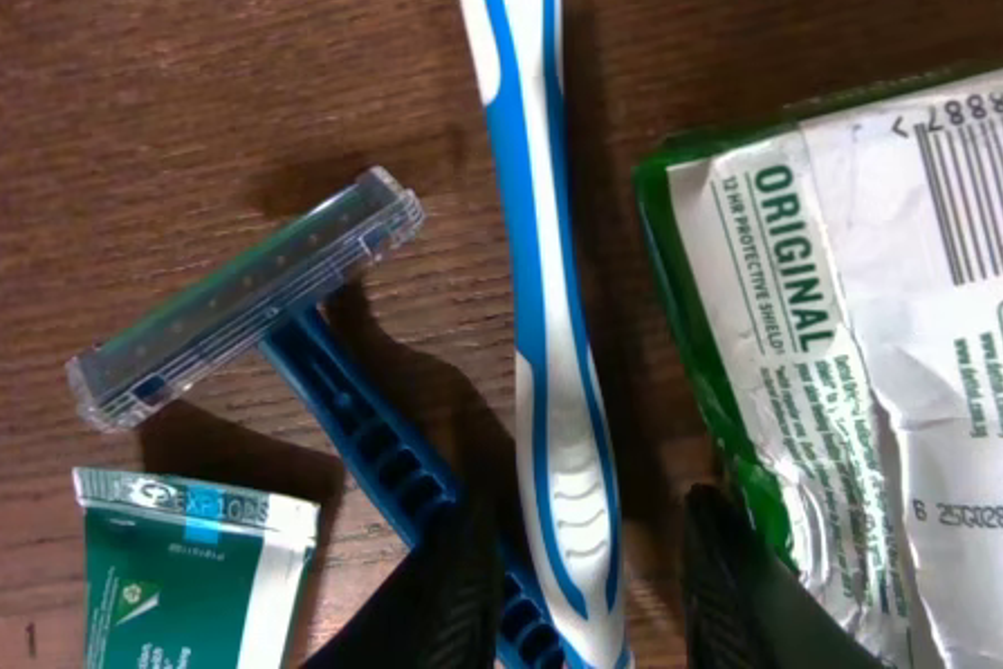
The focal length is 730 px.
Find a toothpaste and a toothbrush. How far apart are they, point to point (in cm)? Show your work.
Toothpaste: at (198, 546), depth ≈ 10.5 cm
Toothbrush: at (582, 526), depth ≈ 9.3 cm
Offset across the image ≈ 5.7 cm
Depth offset = 10.5 - 9.3 = 1.2 cm
Distance = √(offset across the image² + depth offset²) = √(5.7² + 1.2²) = 5.8 cm
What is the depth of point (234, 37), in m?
0.100
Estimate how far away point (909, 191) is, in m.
0.063
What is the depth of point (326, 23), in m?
0.098
